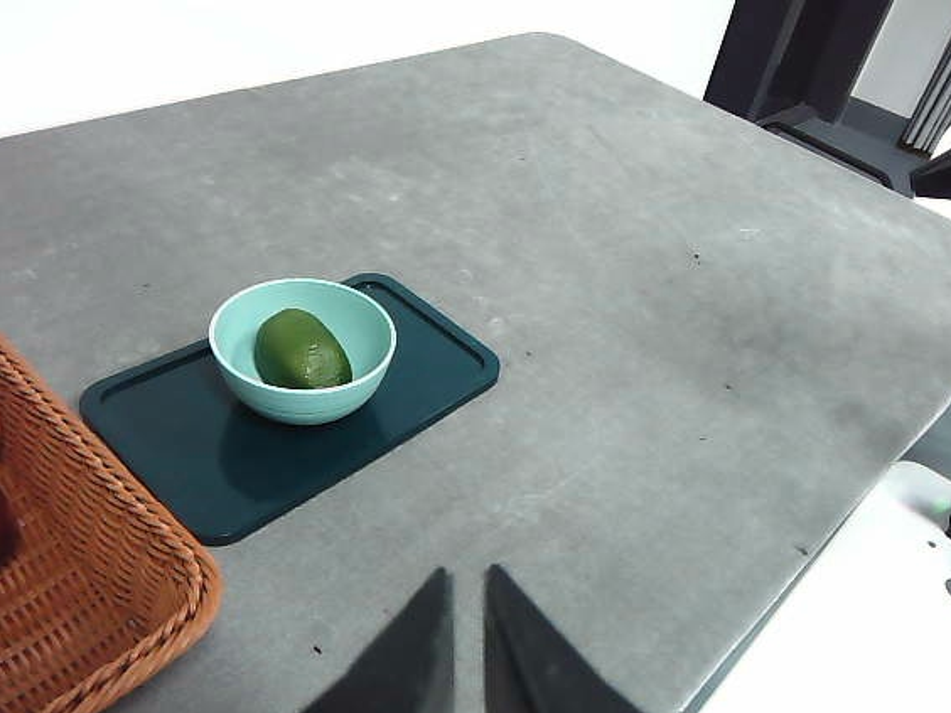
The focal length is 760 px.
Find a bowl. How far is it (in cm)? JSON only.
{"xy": [236, 319], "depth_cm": 53.2}
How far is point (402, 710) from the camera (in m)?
0.080
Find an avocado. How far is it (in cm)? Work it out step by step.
Pixel: (300, 349)
Opposite edges: (255, 348), (341, 348)
Size in pixels = 341 - 255 = 86 px
Physical size ~ 5.8 cm
Depth = focal length * physical size / size in pixels = 760 * 5.8 / 86 = 51.3 cm
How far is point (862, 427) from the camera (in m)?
0.617
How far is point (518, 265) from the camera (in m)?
0.716
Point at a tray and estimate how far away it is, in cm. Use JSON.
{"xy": [189, 455], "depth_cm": 49.5}
